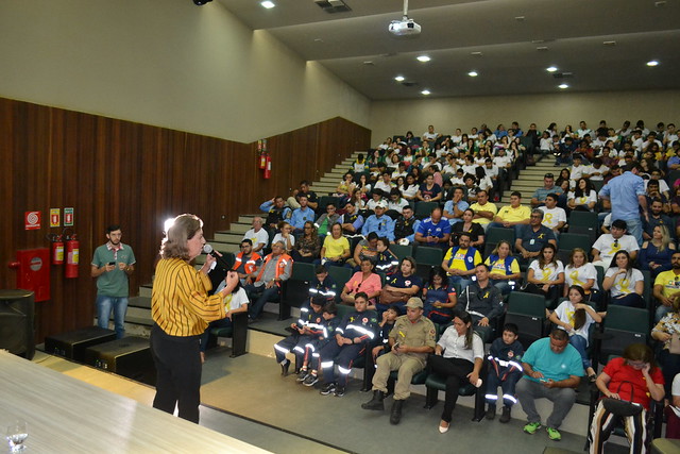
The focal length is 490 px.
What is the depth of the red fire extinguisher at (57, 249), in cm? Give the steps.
Edge pixels: (55, 233), (58, 265)
Physical size ≈ 38.5 cm
Size in the image = √((58 − 55)² + (265 − 233)²) = 32 px
Distance from the camera = focal length × physical size / size in the image = 490 × 38.5 / 32 = 589.5 cm
